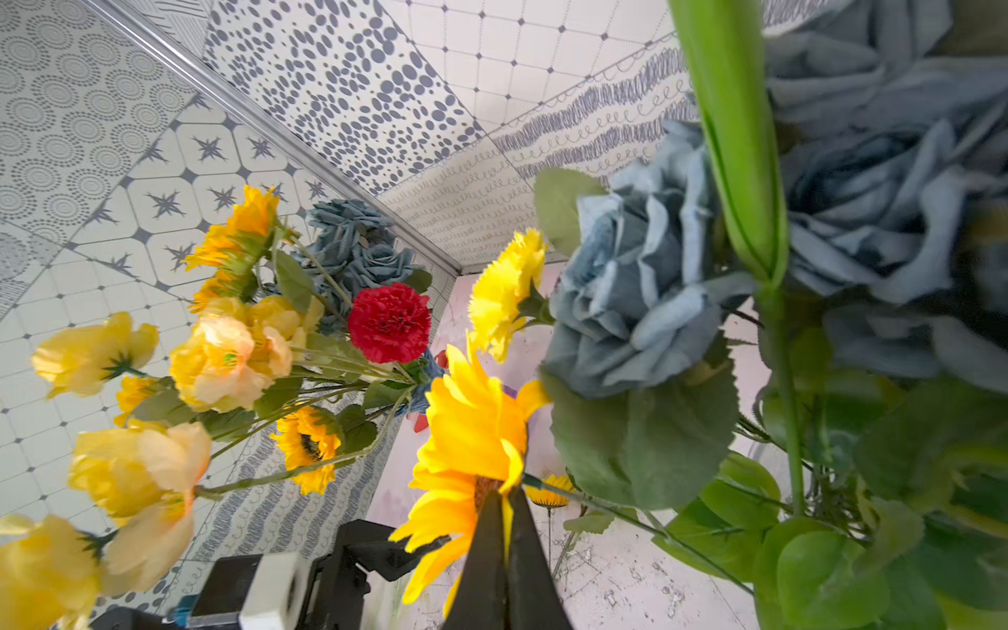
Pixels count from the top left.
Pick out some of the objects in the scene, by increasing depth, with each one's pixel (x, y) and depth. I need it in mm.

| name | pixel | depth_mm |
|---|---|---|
| yellow poppy flower | [176, 458] | 182 |
| yellow poppy flower | [495, 316] | 185 |
| yellow poppy flower | [107, 465] | 192 |
| yellow carnation | [235, 350] | 241 |
| yellow poppy flower | [235, 245] | 286 |
| yellow poppy flower | [275, 312] | 300 |
| red carnation | [392, 323] | 302 |
| blue rose | [376, 265] | 402 |
| blue rose | [431, 374] | 444 |

